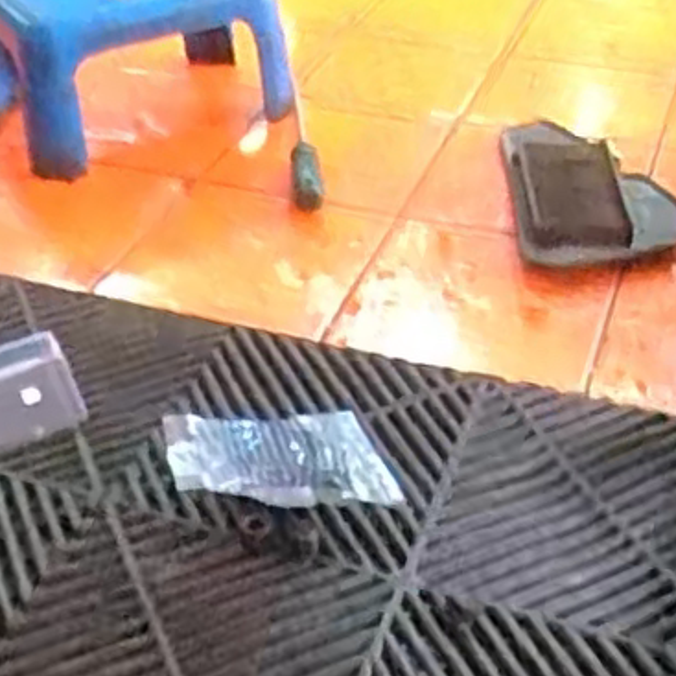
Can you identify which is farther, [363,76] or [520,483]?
[363,76]

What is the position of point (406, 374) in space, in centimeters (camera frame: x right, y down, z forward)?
(5.0, 2.7, 80.2)

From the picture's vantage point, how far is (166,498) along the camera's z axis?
698 millimetres

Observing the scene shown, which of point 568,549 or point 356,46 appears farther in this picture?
point 356,46

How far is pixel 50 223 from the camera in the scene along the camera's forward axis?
41.04 inches

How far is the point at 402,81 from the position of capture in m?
1.320

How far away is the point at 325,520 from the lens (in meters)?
0.674

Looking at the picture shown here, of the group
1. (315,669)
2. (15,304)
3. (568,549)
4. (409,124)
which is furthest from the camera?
(409,124)

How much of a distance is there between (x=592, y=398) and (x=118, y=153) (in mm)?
559

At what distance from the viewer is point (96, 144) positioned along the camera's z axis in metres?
1.103

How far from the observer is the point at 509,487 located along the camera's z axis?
0.709 meters

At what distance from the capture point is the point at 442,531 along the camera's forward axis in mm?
682

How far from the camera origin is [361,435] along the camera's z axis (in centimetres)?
73.4

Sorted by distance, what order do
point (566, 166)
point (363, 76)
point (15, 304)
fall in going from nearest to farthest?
1. point (15, 304)
2. point (566, 166)
3. point (363, 76)

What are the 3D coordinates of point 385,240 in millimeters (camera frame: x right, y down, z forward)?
(42, -86, 962)

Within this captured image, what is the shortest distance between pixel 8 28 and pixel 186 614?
25.93 inches

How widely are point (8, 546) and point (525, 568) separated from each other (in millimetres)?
318

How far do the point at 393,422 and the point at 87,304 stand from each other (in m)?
0.292

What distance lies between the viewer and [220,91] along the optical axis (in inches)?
46.82

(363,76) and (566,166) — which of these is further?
(363,76)

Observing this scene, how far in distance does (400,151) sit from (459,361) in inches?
13.88

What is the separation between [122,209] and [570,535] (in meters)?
0.563

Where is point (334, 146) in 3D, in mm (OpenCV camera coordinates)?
(-4, -200, 1141)
